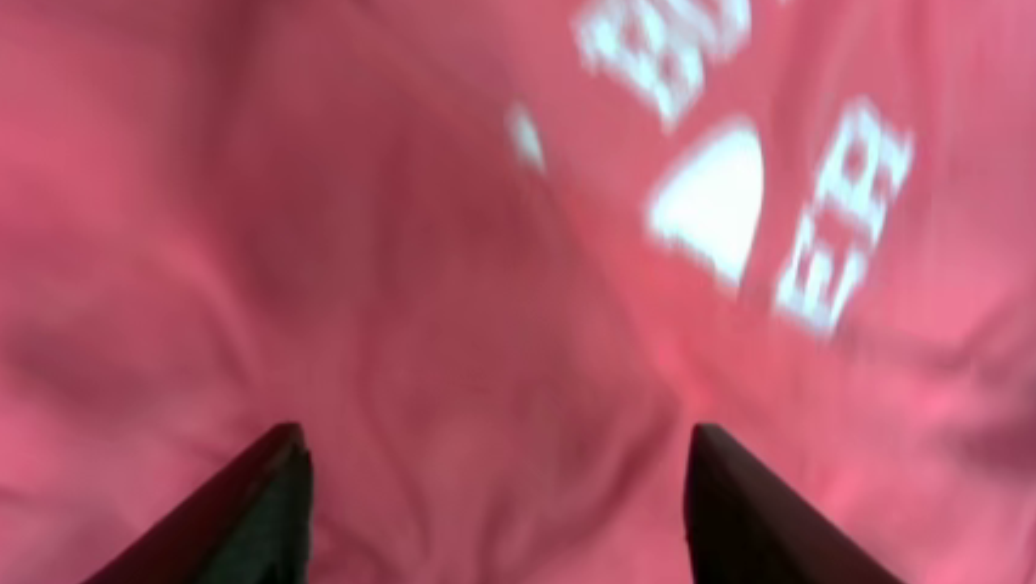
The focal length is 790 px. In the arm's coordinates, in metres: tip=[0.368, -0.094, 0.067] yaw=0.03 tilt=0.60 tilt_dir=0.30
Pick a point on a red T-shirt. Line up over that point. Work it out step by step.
Red T-shirt: pixel (570, 96)
Spot straight below the gripper: (275, 244)
Error right in the image ~ 0.075 m
Error up in the image ~ 0.023 m
Image right, in the arm's axes = (cos(yaw), sin(yaw)) = (cos(0.03), sin(0.03)) = (1.000, 0.030)
Image up, in the arm's axes = (-sin(yaw), cos(yaw)) = (-0.030, 1.000)
Move = error right * image right + error up * image up = 0.075 * (1.000, 0.030) + 0.023 * (-0.030, 1.000) = (0.074, 0.025) m
Target = tip + move = (0.368, -0.094) + (0.074, 0.025) = (0.442, -0.069) m
Length of the move = sqrt(0.074**2 + 0.025**2) = 0.078 m
Lined up before the move (within 0.02 m)? 0.078 >= 0.02, so no
